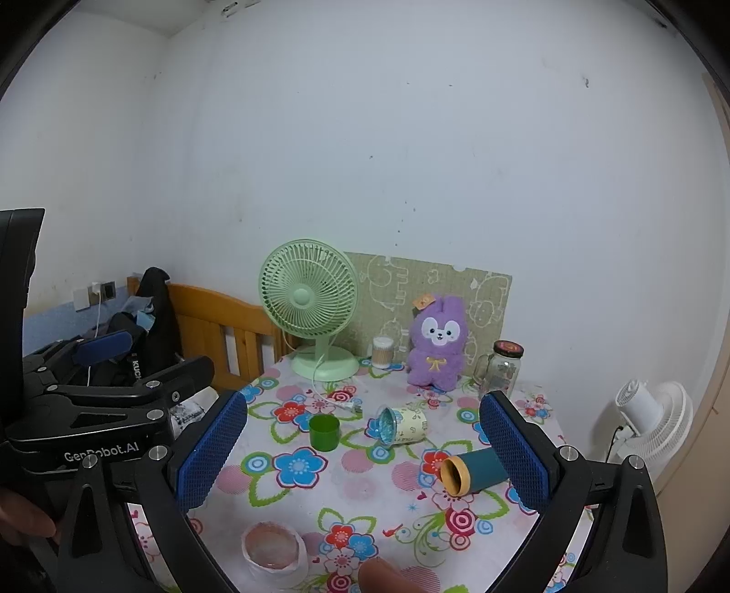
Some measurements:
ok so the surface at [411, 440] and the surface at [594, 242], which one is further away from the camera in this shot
Between the surface at [594, 242] and the surface at [411, 440], the one that lies farther from the camera is the surface at [594, 242].
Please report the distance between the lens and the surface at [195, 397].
Measured from the camera, the surface at [195, 397] is 66.7 centimeters away.
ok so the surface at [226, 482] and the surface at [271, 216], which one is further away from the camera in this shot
For the surface at [226, 482] versus the surface at [271, 216], the deeper object is the surface at [271, 216].
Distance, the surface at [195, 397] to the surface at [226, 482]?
The estimated distance from the surface at [226, 482] to the surface at [195, 397] is 43.7 centimeters.
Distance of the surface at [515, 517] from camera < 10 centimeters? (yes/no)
no
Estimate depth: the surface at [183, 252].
From the viewpoint of this photo, the surface at [183, 252] is 89.0 centimeters away.
